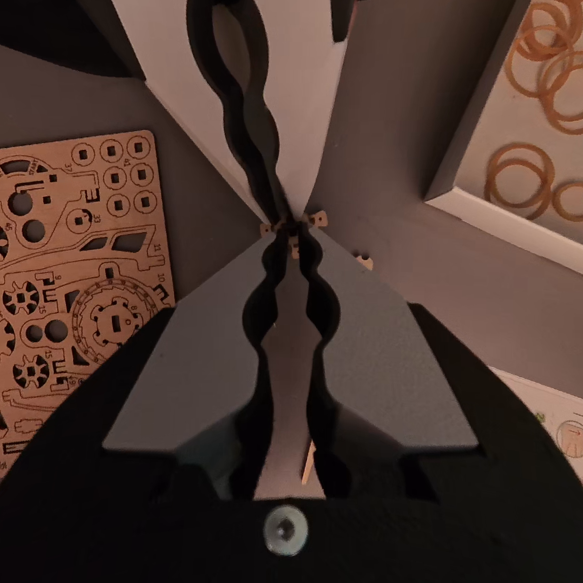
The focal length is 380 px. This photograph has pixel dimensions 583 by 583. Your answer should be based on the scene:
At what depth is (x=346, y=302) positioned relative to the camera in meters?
0.097

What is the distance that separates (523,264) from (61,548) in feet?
0.596

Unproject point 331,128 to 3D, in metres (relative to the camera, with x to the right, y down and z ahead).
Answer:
(0.018, -0.074, 0.163)

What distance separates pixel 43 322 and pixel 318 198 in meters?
0.135

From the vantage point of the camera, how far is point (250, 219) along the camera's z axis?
168 millimetres

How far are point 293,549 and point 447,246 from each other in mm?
144

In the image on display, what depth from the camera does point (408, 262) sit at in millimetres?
168

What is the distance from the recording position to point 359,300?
0.098 metres

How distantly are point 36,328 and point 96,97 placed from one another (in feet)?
0.352

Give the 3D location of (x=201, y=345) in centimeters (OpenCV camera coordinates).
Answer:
(-2.0, 1.1, 8.5)

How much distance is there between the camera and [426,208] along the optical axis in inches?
6.53

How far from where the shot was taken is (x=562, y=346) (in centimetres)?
17.0

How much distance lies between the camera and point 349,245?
168 mm

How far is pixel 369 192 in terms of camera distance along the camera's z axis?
0.166m

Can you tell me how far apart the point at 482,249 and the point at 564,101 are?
7.2cm

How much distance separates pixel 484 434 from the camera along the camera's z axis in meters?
0.068

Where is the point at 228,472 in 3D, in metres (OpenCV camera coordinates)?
(-0.012, 0.035, 0.077)
